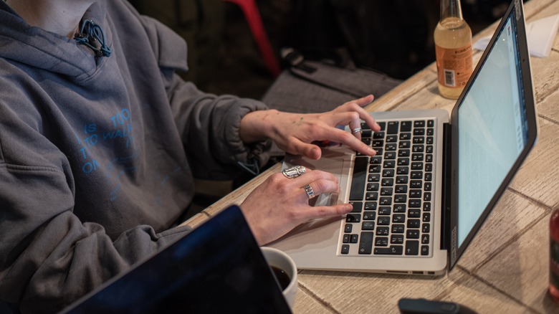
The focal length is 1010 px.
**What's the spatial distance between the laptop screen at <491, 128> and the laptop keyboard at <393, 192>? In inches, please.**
The estimated distance from the laptop keyboard at <393, 192> to the laptop screen at <491, 128> is 6.1 inches.

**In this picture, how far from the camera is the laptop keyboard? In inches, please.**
The laptop keyboard has a depth from the camera of 49.9 inches.

